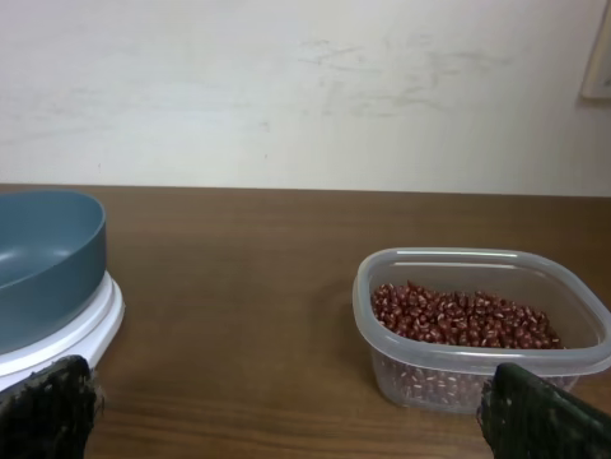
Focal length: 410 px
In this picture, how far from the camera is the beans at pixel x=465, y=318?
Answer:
Roughly 30.9 cm.
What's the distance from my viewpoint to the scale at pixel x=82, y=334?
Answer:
Roughly 30.8 cm.
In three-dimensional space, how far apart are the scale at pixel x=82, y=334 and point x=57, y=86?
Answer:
Roughly 44.2 cm.
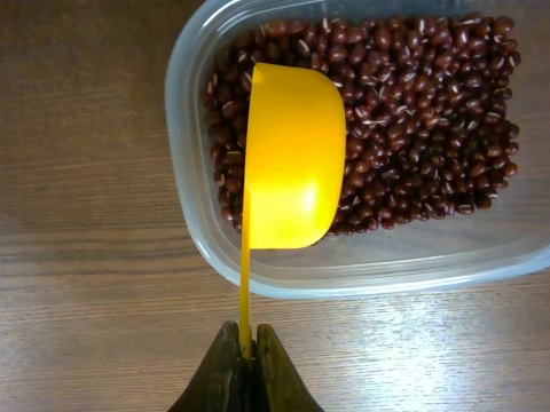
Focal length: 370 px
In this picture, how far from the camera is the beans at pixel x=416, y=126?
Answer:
Roughly 17.7 cm.
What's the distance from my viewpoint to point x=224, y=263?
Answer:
Roughly 14.2 cm.
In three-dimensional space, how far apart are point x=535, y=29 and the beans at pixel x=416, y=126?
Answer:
Roughly 8.6 cm.
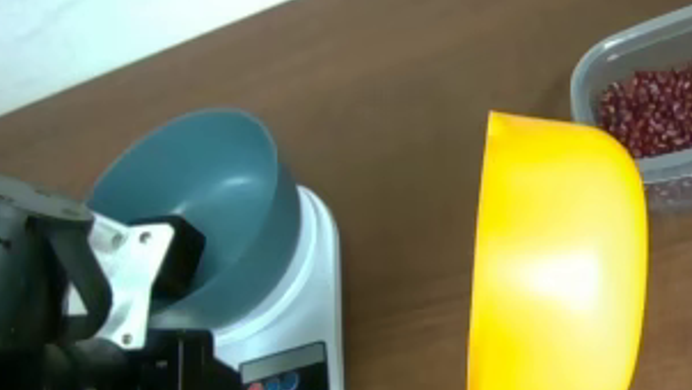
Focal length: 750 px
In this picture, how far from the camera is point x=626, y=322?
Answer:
Roughly 10.6 cm.
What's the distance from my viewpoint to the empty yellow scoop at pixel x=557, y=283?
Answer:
Roughly 10.5 cm.
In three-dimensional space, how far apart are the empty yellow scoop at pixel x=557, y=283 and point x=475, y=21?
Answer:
Roughly 59.2 cm.
